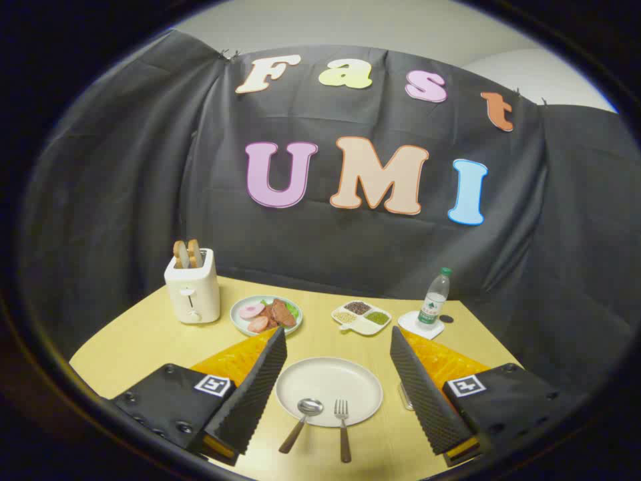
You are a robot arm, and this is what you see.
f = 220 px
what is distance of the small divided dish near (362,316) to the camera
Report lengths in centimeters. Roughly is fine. 63 centimetres.
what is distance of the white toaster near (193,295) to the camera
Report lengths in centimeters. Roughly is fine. 45 centimetres.
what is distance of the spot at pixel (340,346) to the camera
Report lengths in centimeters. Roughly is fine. 50 centimetres.
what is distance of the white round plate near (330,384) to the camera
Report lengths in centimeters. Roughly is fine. 35 centimetres.
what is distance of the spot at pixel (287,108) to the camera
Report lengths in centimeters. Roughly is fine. 79 centimetres.
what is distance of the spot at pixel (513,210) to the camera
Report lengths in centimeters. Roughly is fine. 71 centimetres.
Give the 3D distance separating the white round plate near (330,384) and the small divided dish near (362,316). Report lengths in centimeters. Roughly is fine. 31 centimetres.
